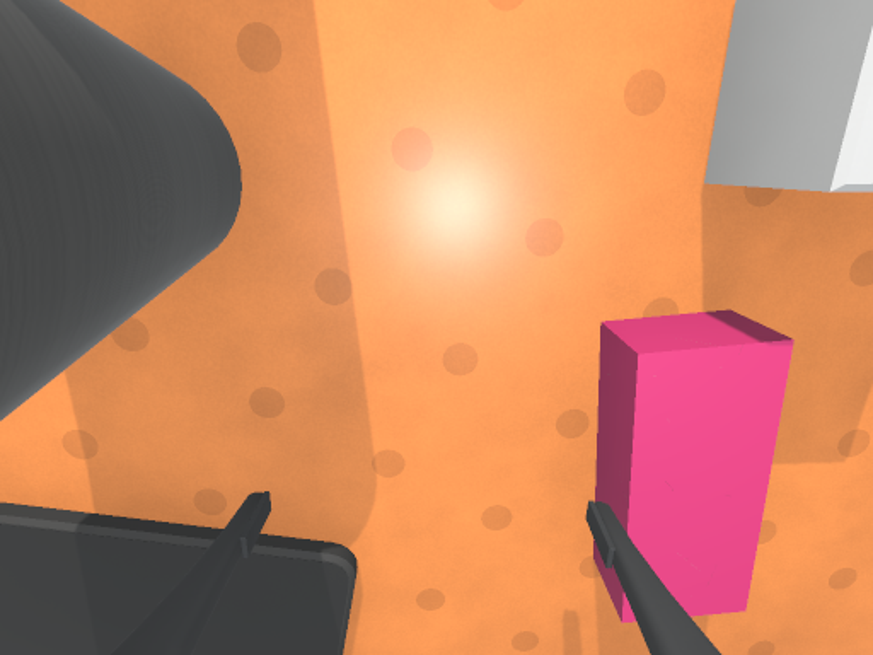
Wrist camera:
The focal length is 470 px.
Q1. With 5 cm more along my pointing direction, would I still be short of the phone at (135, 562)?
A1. No

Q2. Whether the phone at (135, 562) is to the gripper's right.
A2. No

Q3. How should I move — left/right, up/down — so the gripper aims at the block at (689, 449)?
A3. For a straight-on approach to the block at (689, 449), shift the end effector 6.8 cm to the right and 0.9 cm up.

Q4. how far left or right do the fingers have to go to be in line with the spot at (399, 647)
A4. For the fingers to line up with the spot at (399, 647), the hand should shift 1.2 cm to the left.

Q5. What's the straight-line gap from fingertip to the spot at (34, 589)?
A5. The distance from the fingertips to the spot at (34, 589) is 13.8 cm.

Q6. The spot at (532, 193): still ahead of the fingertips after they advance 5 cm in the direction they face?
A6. No

